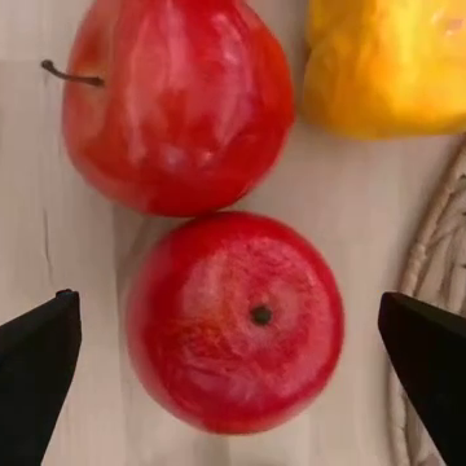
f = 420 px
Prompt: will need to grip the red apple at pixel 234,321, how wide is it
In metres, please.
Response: The red apple at pixel 234,321: about 0.07 metres.

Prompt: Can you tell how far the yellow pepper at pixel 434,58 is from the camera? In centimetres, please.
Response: That's 13 centimetres.

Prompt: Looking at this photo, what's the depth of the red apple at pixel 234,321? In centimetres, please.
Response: Approximately 12 centimetres.

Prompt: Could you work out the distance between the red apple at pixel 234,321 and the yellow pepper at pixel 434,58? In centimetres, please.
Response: My estimate is 10 centimetres.

